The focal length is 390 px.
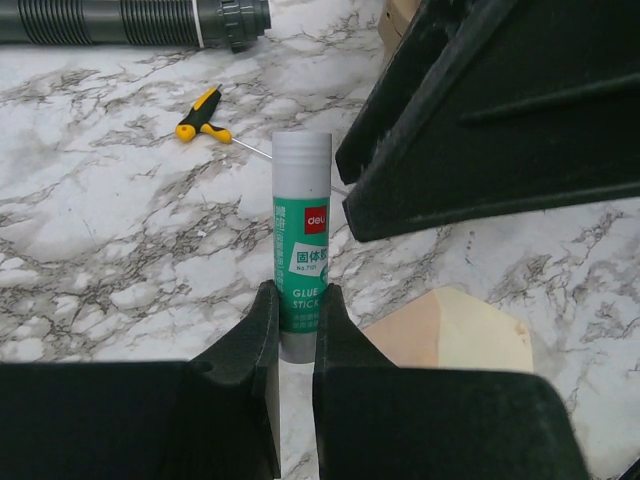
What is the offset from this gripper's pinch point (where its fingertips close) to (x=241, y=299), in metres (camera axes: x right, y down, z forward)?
(-0.071, 0.033, 0.223)

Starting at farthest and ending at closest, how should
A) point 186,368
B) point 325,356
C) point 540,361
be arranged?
point 540,361
point 325,356
point 186,368

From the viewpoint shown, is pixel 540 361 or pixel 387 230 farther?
pixel 540 361

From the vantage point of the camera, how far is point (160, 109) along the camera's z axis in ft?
1.43

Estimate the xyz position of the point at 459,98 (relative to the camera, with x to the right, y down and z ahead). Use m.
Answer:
(0.029, -0.032, 0.084)

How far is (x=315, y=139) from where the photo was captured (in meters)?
0.12

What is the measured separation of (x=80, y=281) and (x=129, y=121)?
18.2cm

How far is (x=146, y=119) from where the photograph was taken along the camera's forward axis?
0.43m

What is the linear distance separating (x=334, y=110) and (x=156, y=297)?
0.980 feet

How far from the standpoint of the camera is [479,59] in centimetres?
8.1

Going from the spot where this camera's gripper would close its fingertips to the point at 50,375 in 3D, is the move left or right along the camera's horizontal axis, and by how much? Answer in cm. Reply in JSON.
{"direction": "left", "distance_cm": 1.6}

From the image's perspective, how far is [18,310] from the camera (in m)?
0.33

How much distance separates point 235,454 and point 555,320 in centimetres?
46.4

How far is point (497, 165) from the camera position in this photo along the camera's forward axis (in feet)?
0.29

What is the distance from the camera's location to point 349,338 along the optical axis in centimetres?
9.2

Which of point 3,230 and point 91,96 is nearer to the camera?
point 3,230

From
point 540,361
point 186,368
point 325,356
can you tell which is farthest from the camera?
point 540,361

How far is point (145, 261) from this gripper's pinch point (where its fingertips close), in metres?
0.27

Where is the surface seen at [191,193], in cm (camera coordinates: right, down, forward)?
(-13.6, -5.3, 40.4)

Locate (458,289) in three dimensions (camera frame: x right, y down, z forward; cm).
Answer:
(14.5, 4.8, 41.9)

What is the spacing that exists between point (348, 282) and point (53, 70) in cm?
40.0

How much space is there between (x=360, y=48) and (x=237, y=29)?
6.92 inches

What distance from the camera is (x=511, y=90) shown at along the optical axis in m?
0.08

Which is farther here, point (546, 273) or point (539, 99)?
point (546, 273)

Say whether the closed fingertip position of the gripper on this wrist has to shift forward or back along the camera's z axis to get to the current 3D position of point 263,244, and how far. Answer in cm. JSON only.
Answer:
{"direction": "forward", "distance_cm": 24.8}

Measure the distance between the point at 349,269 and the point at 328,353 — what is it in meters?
0.32

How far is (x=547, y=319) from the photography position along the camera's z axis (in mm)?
427
